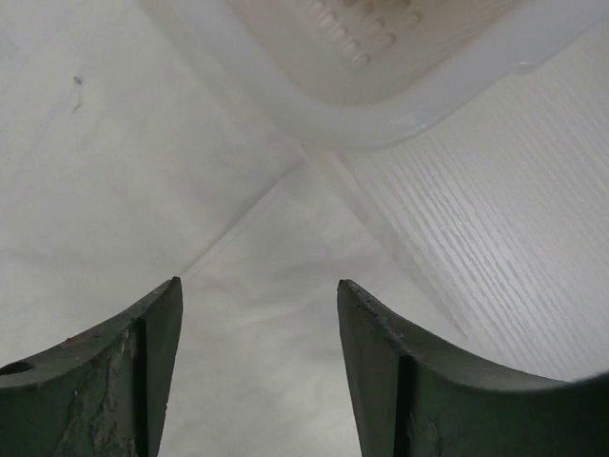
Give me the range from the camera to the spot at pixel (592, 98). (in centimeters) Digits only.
21.2

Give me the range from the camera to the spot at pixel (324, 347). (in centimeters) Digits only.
23.3

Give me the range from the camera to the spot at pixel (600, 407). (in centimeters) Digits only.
3.9

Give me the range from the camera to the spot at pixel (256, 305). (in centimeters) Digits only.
23.5

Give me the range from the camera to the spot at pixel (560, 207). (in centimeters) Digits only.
21.7

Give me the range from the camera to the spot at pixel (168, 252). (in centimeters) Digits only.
23.9

